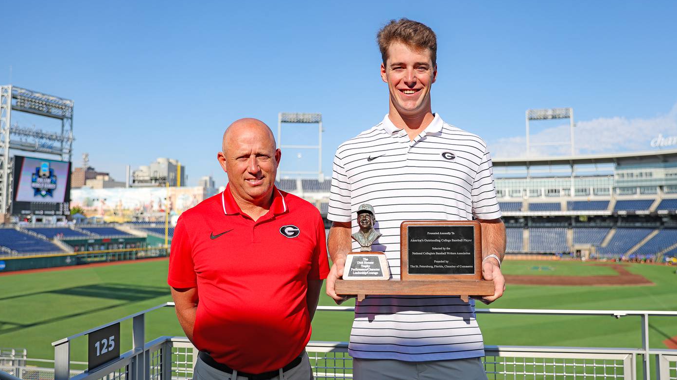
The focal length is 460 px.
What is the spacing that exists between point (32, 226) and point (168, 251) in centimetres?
1074

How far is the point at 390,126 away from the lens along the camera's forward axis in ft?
7.76

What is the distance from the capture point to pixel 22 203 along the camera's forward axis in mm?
34286

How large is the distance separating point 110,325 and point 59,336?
11478mm

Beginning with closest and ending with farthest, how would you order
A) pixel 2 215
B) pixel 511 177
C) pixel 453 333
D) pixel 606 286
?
pixel 453 333 < pixel 606 286 < pixel 2 215 < pixel 511 177

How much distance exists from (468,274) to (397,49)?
1129 mm

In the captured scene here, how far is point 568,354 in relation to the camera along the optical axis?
350cm

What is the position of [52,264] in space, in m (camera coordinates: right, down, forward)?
(-18.65, 4.88, 30.19)

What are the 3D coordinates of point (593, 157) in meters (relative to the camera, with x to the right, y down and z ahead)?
(26.58, -3.40, 48.35)

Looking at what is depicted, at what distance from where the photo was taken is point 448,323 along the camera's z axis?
2.15m

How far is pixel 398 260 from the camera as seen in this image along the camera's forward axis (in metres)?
2.26

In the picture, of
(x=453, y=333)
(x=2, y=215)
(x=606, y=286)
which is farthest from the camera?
(x=2, y=215)

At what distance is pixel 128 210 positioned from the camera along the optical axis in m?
72.3

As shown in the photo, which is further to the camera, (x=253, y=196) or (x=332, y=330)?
(x=332, y=330)

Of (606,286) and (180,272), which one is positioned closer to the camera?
(180,272)

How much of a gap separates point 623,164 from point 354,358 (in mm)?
53969

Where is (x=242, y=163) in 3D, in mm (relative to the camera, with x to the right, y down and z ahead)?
(-491, -135, 2374)

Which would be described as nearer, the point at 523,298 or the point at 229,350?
the point at 229,350

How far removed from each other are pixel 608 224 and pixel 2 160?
57.1 meters

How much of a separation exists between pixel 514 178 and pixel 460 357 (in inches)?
2110

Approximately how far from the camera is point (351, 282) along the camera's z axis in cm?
208

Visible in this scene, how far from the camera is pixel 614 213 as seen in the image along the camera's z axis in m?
44.1

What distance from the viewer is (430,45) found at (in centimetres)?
221
